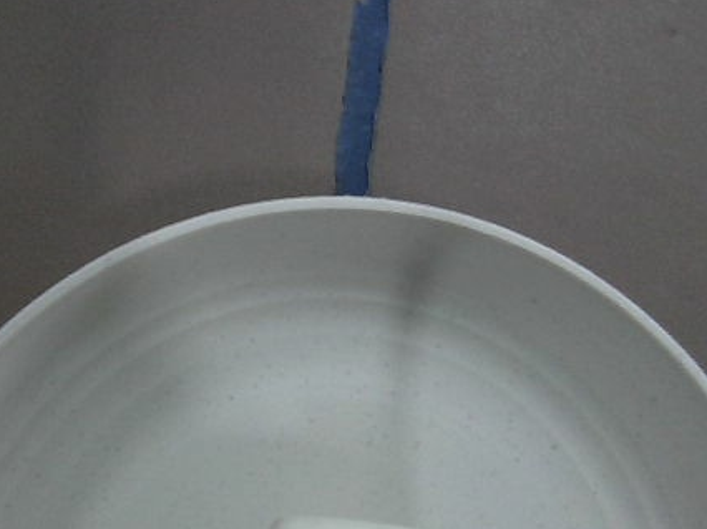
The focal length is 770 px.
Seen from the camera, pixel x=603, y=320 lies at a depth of 18.2 cm.
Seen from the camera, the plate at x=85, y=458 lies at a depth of 17.4 cm.
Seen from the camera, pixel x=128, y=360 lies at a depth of 17.6 cm.
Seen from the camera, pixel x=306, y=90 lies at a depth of 20.4 cm.
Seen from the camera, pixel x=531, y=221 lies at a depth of 20.6 cm.
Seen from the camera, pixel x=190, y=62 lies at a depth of 20.0 cm.
